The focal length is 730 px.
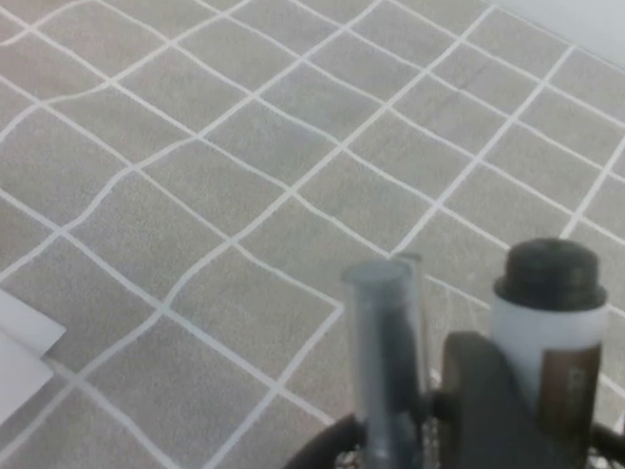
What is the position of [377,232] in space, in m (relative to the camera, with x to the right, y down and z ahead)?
(0.024, -0.001, 0.277)

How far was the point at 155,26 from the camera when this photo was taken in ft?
1.105

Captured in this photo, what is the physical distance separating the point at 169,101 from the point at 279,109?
0.046m

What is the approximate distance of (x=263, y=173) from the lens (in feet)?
0.939

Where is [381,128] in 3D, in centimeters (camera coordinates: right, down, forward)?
(3.0, -4.6, 32.0)

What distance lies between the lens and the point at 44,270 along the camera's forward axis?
0.773ft

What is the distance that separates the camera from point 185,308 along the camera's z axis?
0.776 ft

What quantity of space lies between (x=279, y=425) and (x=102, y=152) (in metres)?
0.127

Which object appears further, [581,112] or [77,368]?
[581,112]

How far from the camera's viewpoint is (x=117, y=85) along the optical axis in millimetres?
304

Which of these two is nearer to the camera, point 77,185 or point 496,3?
point 77,185

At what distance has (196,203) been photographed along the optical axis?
26.9cm

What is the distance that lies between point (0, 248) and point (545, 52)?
28.2 cm

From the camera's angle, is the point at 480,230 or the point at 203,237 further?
the point at 480,230

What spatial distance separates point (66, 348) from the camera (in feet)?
0.717

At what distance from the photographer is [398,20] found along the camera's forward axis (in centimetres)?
38.0

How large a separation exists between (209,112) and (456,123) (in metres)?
0.110
